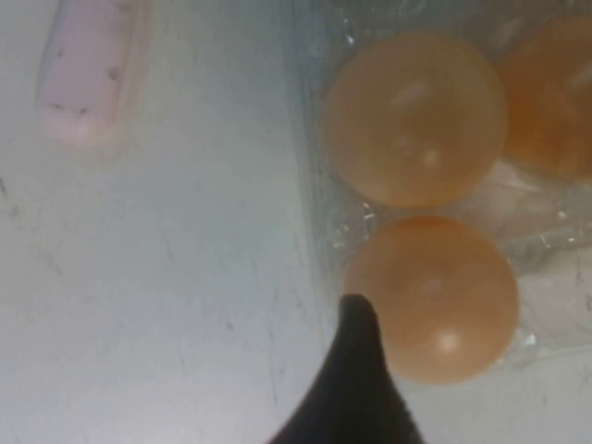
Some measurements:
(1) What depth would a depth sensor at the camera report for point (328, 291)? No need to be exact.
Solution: around 190 mm
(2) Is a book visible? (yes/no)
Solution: no
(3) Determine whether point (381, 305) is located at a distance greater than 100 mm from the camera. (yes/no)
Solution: yes
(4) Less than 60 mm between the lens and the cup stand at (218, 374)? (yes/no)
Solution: I can't answer that: there isn't a cup stand in the photo.
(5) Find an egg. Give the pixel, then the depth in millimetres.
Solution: (432, 296), 146 mm
